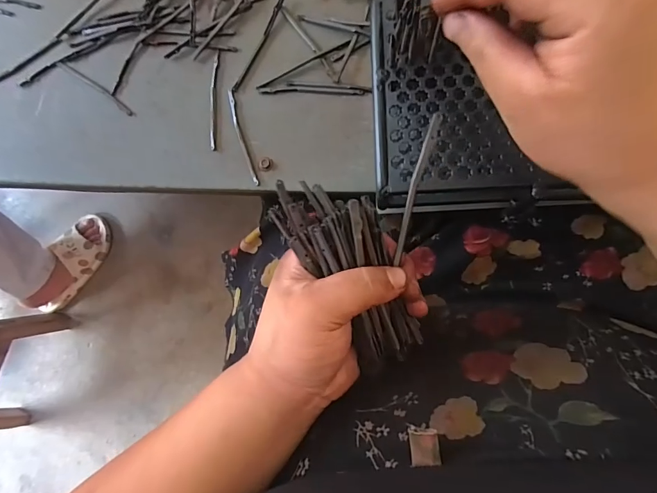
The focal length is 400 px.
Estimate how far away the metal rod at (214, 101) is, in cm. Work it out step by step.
Edges: (216, 53), (212, 151)
Physical size ~ 9.3 cm
Size in the image = sqrt((216 - 212)**2 + (151 - 53)**2) = 98 px
Depth = focal length * physical size / size in the image = 400 * 9.3 / 98 = 38.0 cm
